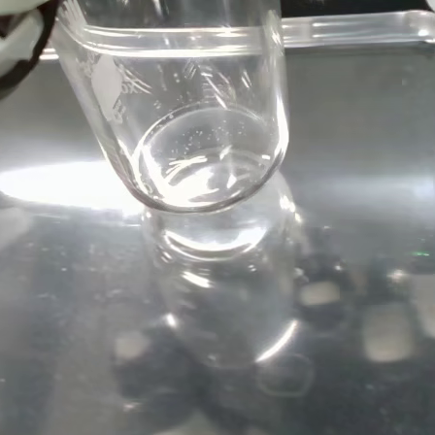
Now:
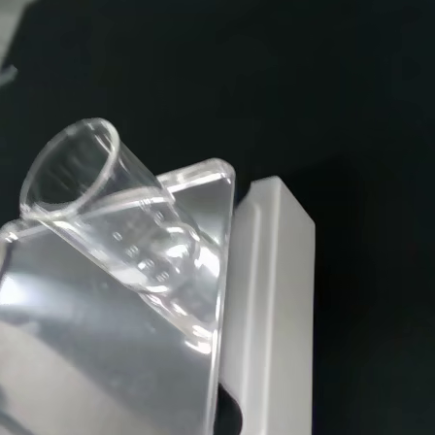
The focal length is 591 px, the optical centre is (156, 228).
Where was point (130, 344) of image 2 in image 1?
[244, 286]
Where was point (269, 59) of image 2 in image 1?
out of view
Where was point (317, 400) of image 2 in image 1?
out of view
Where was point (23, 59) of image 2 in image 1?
out of view
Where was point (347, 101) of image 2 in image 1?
out of view
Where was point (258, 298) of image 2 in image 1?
out of view
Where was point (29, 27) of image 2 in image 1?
out of view
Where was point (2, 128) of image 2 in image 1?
out of view
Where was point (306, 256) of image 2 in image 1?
out of view
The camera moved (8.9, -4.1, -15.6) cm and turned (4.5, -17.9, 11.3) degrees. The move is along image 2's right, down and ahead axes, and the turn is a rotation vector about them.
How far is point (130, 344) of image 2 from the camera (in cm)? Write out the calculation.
Same point in image 1: (244, 286)
Lens distortion: small
Without the rotation = (244, 286) rotated by (-4.5, 17.9, -11.3) degrees = (466, 302)
Disparity in x = 466 - 130 = 336 px
Pixels from centre = 466 - 156 = 310 px
Depth = (focal length * move right - pixels from centre * move ahead) / disparity = (591 * 8.9 - 310 * (-15.6)) / 336 = (5259.9 - (-4836)) / 336 = 10095.9 / 336 = 30.0 cm
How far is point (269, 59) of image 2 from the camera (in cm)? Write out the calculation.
Same point in image 1: out of view, so can't triangulate
Depth: about 47.2 cm
